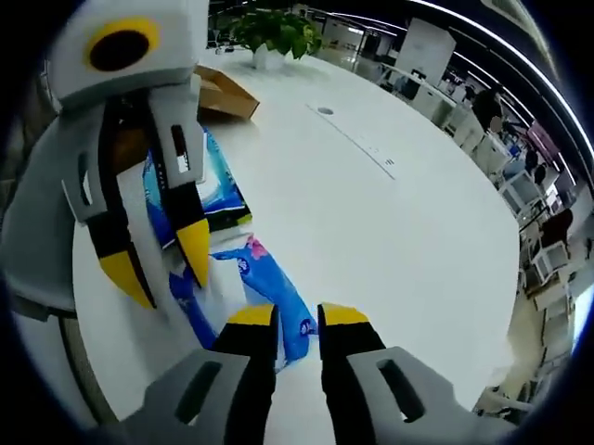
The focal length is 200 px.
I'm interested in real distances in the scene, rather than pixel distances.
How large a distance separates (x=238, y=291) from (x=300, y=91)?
1.910 feet

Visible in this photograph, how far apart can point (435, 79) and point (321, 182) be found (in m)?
5.478

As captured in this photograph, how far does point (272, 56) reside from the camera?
22.37 inches

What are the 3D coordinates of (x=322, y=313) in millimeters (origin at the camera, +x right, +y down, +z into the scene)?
(13, 49, 91)

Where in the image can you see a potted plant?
[273,31]

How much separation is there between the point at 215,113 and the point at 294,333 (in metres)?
0.442

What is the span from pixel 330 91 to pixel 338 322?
67.5 centimetres

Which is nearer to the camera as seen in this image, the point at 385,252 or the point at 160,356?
the point at 160,356

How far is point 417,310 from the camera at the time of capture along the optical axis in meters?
0.197

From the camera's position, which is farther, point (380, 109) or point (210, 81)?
point (380, 109)

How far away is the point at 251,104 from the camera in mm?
314

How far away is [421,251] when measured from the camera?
0.813 feet

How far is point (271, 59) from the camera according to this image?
0.585 m

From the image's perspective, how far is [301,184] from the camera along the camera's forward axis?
0.278 meters

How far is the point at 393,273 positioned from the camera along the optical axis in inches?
8.73

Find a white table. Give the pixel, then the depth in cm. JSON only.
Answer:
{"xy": [390, 241], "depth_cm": 24.9}

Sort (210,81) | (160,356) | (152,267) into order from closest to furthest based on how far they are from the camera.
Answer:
(160,356), (152,267), (210,81)

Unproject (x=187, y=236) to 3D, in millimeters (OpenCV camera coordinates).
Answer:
(-63, 10, 100)

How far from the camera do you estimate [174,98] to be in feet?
0.238
